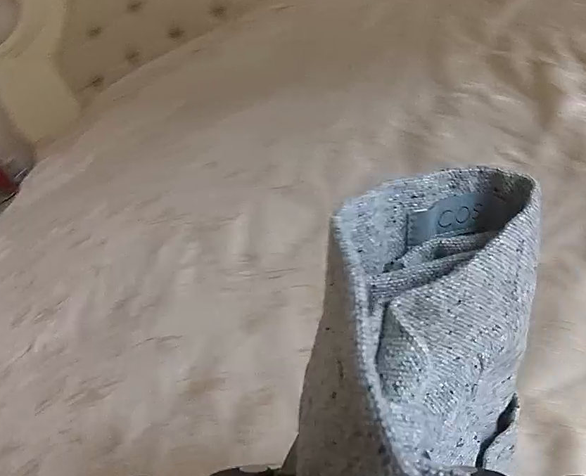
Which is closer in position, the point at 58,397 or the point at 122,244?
the point at 58,397

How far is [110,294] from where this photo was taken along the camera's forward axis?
0.73 meters

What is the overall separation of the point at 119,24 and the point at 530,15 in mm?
1385

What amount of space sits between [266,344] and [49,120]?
165.9 cm

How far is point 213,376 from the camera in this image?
0.51m

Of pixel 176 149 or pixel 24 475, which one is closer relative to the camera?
pixel 24 475

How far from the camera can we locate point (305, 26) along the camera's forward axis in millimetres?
1258

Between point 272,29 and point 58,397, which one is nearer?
point 58,397

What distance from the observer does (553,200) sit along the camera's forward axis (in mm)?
467

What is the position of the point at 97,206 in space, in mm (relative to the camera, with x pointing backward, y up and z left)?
(-1022, 75, 399)

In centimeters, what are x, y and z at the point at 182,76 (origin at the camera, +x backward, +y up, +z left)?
(-137.1, 44.5, 30.5)

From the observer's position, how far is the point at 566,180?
477mm

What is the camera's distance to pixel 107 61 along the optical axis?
5.717 ft

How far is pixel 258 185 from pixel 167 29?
1223 mm

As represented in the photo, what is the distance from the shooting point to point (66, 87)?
1.76 m

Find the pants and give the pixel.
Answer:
(414, 350)

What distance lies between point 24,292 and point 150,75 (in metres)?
0.87

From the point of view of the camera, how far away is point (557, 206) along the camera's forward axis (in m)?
0.46
